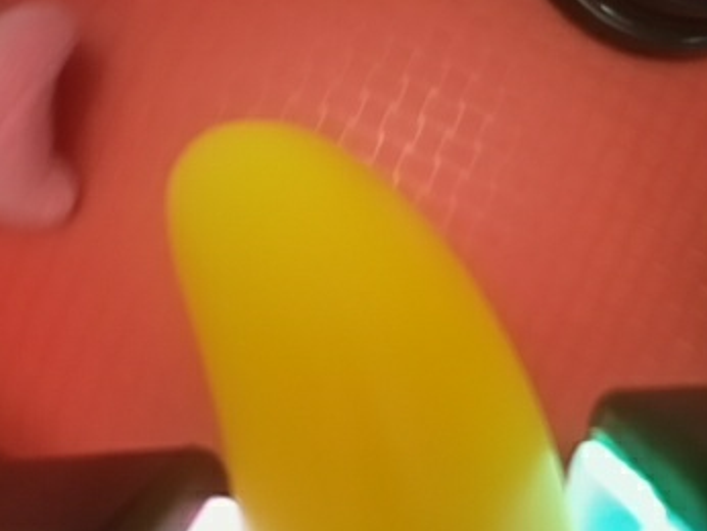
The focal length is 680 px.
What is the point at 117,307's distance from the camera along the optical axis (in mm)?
179

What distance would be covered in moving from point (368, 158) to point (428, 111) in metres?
0.020

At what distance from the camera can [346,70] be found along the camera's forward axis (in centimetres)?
17.6

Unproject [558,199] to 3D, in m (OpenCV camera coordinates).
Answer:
(0.055, -0.018, 0.179)

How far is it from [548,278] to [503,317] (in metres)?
0.016

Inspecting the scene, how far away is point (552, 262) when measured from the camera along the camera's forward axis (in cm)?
18.0

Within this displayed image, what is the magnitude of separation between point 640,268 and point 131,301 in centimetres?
13.7

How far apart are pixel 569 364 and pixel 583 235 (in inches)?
1.41

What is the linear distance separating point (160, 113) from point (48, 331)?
0.064 metres

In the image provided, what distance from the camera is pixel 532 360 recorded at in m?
0.182

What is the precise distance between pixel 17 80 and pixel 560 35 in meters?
0.136

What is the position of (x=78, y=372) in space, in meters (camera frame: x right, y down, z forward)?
(-0.072, 0.028, 0.180)

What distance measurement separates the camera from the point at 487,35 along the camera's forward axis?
0.176 m

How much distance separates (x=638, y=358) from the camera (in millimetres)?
182

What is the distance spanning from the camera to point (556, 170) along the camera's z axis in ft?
0.586

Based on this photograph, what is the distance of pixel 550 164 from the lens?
0.585 ft

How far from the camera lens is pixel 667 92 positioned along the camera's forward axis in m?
0.178

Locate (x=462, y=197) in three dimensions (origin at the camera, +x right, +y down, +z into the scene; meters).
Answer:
(0.029, -0.018, 0.178)
